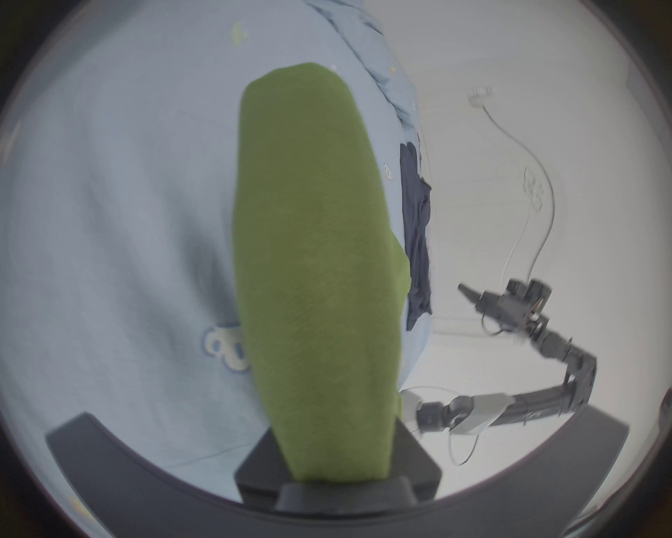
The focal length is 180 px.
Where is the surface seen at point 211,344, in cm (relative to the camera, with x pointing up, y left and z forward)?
(-4.8, 8.1, 9.8)

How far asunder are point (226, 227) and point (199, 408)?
12.5 cm

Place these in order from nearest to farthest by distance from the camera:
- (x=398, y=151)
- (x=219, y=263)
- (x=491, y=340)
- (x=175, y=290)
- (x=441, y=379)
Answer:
(x=175, y=290), (x=219, y=263), (x=398, y=151), (x=491, y=340), (x=441, y=379)

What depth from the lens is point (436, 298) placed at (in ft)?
2.61

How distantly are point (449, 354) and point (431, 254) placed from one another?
491mm

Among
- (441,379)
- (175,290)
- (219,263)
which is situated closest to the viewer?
(175,290)

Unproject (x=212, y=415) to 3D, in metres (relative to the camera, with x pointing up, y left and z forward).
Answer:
(-0.102, 0.086, 0.089)

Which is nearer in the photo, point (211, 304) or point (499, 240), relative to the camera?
point (211, 304)

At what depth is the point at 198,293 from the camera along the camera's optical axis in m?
0.09

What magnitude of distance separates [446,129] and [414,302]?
100.7cm

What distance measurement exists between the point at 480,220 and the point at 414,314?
60.8 cm

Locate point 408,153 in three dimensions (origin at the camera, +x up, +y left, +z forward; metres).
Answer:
(0.402, -0.254, 0.543)

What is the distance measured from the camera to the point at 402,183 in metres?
0.47

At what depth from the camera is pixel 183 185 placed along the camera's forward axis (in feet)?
0.27

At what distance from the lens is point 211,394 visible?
0.09m

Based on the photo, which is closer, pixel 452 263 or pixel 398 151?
pixel 398 151

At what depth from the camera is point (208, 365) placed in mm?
94

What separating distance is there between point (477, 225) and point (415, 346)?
0.61m

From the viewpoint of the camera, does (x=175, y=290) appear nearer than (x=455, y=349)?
Yes

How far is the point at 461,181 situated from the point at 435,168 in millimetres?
161

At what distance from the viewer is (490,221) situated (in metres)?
0.66

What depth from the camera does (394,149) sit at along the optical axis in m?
0.44

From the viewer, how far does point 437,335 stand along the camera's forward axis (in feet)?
2.54
